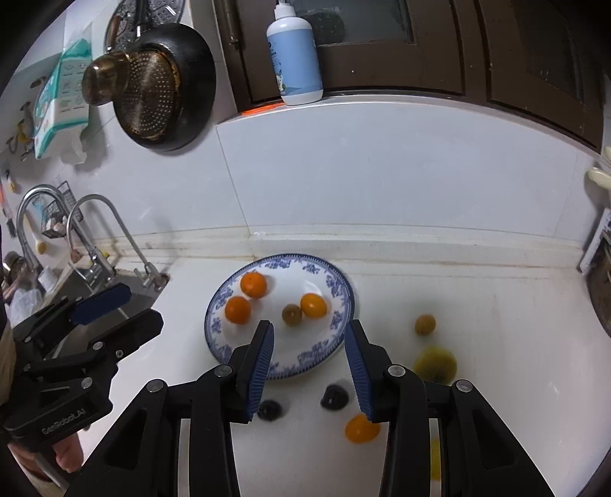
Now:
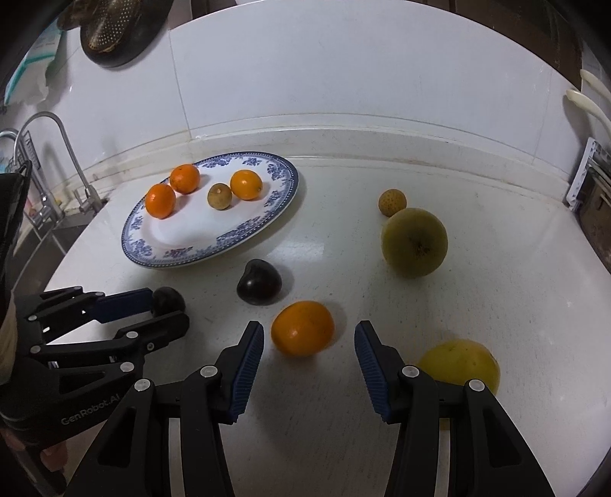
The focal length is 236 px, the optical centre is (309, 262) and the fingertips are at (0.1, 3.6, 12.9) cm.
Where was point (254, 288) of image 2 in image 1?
[332, 403]
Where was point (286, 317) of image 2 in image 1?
[353, 423]
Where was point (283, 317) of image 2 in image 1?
[352, 423]
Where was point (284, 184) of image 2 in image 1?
[343, 305]
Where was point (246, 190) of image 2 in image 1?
[314, 312]
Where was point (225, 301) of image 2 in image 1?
[311, 411]
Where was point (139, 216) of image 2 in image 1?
[216, 317]
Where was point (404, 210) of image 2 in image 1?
[430, 344]
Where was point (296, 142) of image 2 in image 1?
[346, 249]
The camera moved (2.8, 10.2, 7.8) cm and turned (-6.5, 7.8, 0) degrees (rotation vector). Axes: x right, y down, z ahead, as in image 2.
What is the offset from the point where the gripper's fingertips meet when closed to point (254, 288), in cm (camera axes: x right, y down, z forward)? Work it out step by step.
Same point in image 1: (332, 403)
Lens distortion: too large to triangulate
Estimated depth ≈ 14.1 cm
Right of the camera = (x − centre x) × depth / focal length = (254 − 309) × 14.1 / 236 = -3.3 cm
Down from the camera = (y − centre y) × depth / focal length = (288 − 262) × 14.1 / 236 = 1.6 cm
From the fingertips = (right, down, depth) − fingertips = (-3.3, 1.6, 14.1) − (0.1, 3.6, 12.9) = (-3.4, -2.0, 1.2) cm
Between the fingers? no
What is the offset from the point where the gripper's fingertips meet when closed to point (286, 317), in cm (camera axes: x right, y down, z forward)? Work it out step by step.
Same point in image 1: (353, 423)
Lens distortion: too large to triangulate
Estimated depth ≈ 12.2 cm
Right of the camera = (x − centre x) × depth / focal length = (286 − 309) × 12.2 / 236 = -1.2 cm
Down from the camera = (y − centre y) × depth / focal length = (317 − 262) × 12.2 / 236 = 2.8 cm
From the fingertips = (right, down, depth) − fingertips = (-1.2, 2.8, 12.2) − (0.1, 3.6, 12.9) = (-1.3, -0.8, -0.7) cm
Between the fingers? yes
